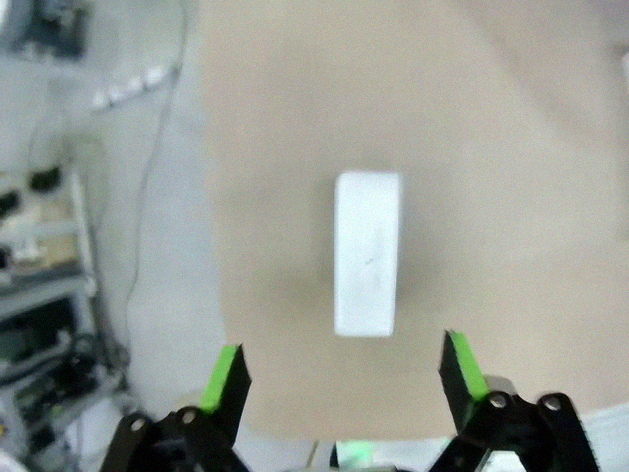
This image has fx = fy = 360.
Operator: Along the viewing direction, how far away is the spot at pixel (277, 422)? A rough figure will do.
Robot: 0.40m.
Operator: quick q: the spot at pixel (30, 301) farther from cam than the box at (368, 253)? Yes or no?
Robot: Yes.
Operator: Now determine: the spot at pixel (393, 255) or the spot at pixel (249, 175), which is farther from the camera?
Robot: The spot at pixel (249, 175).
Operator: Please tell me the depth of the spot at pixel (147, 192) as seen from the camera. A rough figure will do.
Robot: 1.41m.
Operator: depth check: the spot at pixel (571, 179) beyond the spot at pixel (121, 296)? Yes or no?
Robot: No.
